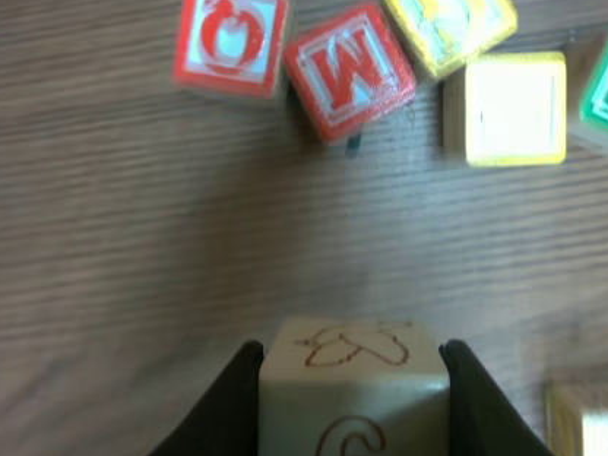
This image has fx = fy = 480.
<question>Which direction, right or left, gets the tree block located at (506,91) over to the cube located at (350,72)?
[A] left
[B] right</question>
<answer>A</answer>
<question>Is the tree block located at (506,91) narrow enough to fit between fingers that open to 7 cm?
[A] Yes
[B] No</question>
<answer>A</answer>
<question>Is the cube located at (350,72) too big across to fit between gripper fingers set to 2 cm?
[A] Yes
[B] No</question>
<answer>A</answer>
